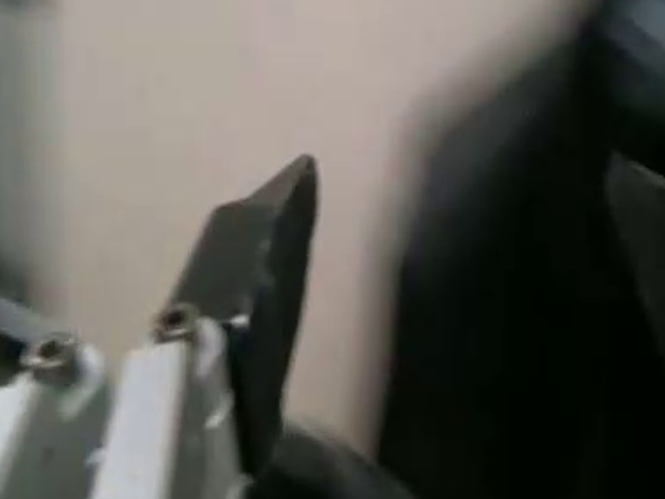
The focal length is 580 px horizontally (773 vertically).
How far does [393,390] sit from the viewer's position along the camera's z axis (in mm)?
370

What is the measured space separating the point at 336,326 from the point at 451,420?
163 mm

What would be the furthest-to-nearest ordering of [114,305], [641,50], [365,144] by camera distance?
[114,305] > [365,144] > [641,50]

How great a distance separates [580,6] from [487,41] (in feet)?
0.274

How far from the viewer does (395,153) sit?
45.7 centimetres

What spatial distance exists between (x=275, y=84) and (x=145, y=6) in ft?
0.522

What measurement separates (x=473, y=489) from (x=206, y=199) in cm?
32.4

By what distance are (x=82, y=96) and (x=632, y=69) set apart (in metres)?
0.542

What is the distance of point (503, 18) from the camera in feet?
1.298

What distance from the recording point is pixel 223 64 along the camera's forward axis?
1.740ft

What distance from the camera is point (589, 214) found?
1.085 ft

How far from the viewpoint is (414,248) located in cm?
34.7

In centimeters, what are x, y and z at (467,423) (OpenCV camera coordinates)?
(8.8, 8.4, 37.0)

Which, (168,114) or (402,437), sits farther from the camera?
(168,114)

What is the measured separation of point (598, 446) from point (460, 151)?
6.45 inches

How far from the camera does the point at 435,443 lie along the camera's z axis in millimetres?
375

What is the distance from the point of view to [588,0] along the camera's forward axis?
12.85 inches

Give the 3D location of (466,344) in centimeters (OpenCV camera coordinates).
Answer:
(8.4, 4.4, 35.7)

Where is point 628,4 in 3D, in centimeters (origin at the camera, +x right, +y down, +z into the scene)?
(17.3, -10.7, 31.0)

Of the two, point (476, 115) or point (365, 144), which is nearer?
point (476, 115)

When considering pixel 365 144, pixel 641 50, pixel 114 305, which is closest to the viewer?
pixel 641 50

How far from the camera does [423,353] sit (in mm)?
361

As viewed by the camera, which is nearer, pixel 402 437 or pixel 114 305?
pixel 402 437
